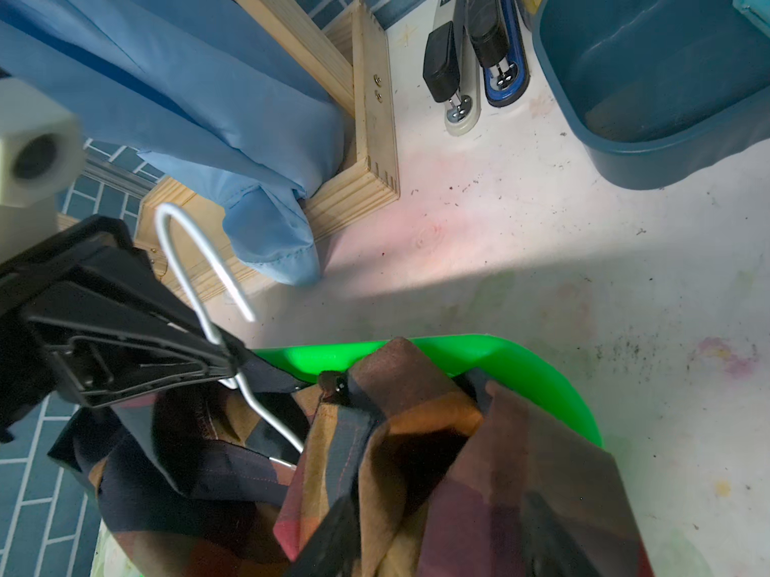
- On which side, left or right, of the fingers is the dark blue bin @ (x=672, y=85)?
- Right.
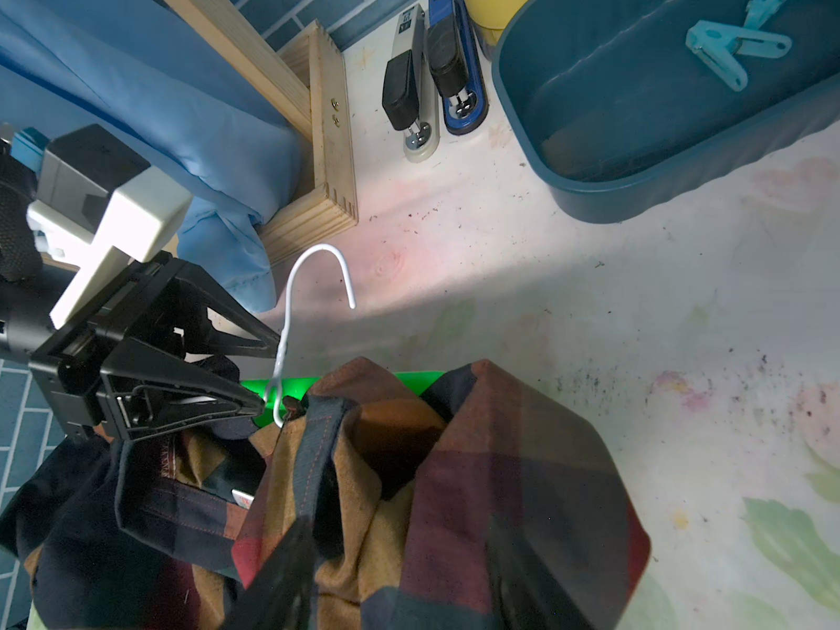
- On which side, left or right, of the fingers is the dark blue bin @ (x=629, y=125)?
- Right.
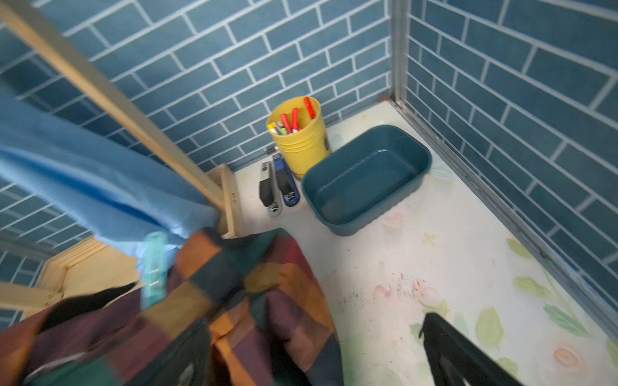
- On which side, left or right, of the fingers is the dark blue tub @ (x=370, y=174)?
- Right.
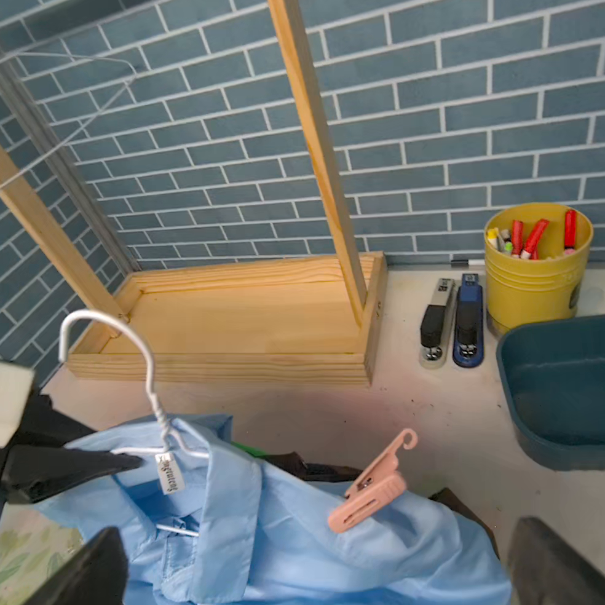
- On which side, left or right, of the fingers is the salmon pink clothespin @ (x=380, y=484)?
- Right.
